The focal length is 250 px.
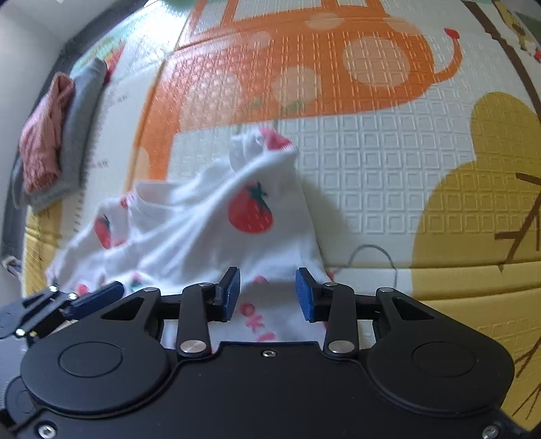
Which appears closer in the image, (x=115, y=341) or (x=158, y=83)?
(x=115, y=341)

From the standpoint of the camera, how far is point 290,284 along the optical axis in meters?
0.181

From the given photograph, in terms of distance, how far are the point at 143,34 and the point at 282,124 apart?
0.415 m

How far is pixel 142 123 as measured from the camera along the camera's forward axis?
287 mm

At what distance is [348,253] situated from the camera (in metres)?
0.188

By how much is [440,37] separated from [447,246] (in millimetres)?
243

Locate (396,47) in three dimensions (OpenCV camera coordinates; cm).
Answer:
(13.8, -17.5, 20.4)

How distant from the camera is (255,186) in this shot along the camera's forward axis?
0.573 feet

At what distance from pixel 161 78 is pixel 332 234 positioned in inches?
11.98

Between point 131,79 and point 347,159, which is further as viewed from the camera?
point 131,79

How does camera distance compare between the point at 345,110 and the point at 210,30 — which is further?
the point at 210,30

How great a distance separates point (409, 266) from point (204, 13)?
0.462 meters

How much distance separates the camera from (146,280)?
0.214 m

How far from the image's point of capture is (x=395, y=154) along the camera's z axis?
18.8cm

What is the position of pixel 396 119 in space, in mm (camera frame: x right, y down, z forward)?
(114, -80, 193)

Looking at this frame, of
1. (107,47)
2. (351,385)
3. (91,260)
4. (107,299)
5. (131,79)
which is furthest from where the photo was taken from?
(107,47)

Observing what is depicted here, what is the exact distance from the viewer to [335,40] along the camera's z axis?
226mm

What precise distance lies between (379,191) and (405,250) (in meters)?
0.051

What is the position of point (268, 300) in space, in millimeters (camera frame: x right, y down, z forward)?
(0, 70, 185)

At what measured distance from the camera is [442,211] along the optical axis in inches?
6.64

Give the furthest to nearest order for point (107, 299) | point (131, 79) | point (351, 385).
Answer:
point (131, 79), point (107, 299), point (351, 385)

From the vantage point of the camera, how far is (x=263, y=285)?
184mm

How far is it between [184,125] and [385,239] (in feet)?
0.765
